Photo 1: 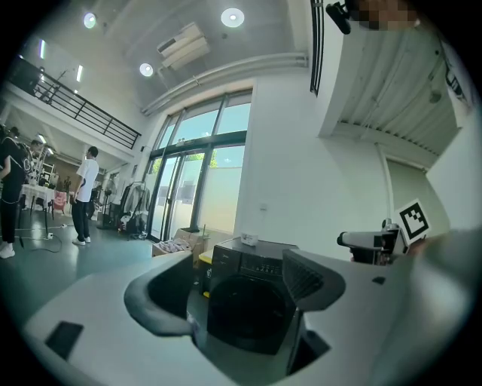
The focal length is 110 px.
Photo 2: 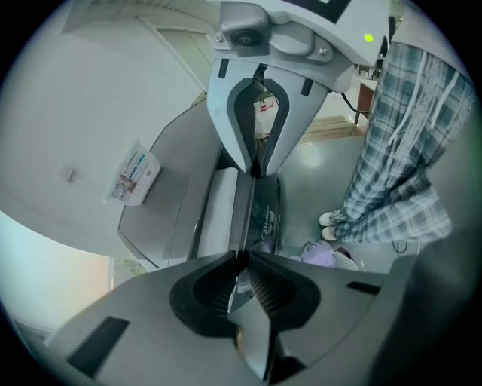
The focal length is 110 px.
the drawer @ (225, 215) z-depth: 0.14 m.
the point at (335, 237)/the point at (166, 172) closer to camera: The point at (166, 172).
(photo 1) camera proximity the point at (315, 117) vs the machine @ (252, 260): The machine @ (252, 260).
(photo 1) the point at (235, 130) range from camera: 2.32 m.
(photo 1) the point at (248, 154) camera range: 1.72 m.
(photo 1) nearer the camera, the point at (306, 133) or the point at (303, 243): The point at (303, 243).
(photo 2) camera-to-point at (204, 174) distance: 0.16 m.
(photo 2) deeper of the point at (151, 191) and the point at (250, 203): The point at (151, 191).
